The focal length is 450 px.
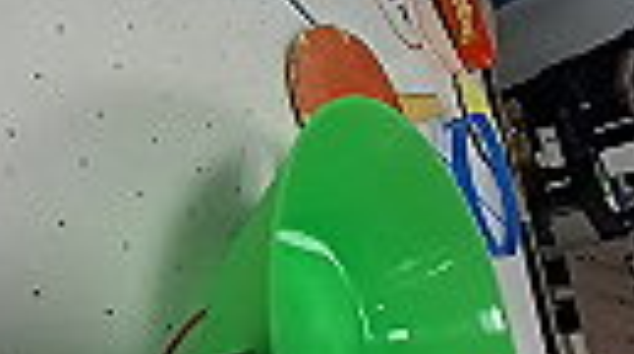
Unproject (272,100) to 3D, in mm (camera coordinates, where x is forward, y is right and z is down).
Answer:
(276, -27, -47)

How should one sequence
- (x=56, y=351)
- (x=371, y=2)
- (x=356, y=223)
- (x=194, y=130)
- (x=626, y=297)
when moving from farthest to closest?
(x=626, y=297) > (x=371, y=2) > (x=356, y=223) > (x=194, y=130) > (x=56, y=351)

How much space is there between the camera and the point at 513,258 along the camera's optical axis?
62.4cm

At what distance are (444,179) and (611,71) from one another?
204.1 centimetres

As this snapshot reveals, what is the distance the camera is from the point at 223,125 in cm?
23.2

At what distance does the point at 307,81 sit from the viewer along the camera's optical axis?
0.30 m

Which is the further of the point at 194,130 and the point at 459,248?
the point at 459,248

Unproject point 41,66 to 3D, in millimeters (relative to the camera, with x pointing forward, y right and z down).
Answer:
(164, -100, -40)

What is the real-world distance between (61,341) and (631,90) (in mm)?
2187

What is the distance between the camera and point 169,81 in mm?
211

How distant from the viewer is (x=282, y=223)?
232mm

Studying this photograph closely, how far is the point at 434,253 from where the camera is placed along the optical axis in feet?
0.85

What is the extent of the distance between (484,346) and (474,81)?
594 mm

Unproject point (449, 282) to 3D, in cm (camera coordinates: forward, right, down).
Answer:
(25.8, 7.7, 6.2)

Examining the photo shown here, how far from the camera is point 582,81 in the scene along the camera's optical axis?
193.5 centimetres

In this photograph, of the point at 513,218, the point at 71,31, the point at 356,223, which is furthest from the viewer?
the point at 513,218

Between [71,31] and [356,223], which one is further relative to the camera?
[356,223]

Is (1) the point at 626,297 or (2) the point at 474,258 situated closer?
(2) the point at 474,258

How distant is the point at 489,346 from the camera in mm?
246

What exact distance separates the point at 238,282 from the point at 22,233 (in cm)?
7.1

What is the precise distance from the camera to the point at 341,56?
353 millimetres

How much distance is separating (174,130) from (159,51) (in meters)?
0.04

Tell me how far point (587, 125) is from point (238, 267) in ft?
7.08
